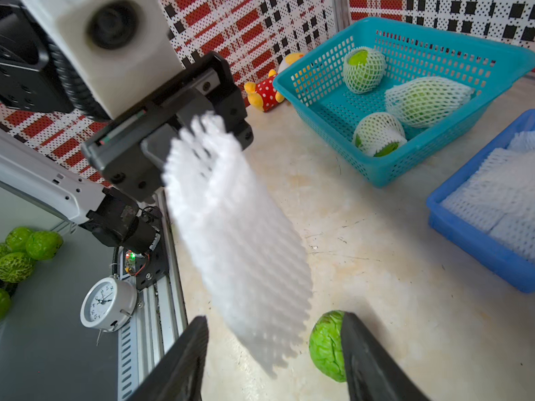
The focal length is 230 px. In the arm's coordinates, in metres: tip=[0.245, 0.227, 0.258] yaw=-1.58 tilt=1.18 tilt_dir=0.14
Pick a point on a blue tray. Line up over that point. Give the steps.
Blue tray: pixel (523, 273)
Going straight down, the gripper lands at: (333, 377)
Error right in the picture ~ 0.207 m
Error up in the picture ~ 0.078 m
Picture right, in the arm's axes = (cos(yaw), sin(yaw)) = (cos(-1.58), sin(-1.58)) = (-0.009, -1.000)
Picture up, in the arm's axes = (-sin(yaw), cos(yaw)) = (1.000, -0.009)
Move = error right * picture right + error up * picture up = 0.207 * (-0.009, -1.000) + 0.078 * (1.000, -0.009) = (0.076, -0.208) m
New position = tip + move = (0.245, 0.227) + (0.076, -0.208) = (0.321, 0.019) m
Length of the move = sqrt(0.076**2 + (-0.208)**2) = 0.221 m
Lined up before moving (within 0.02 m)? 0.221 >= 0.02, so no
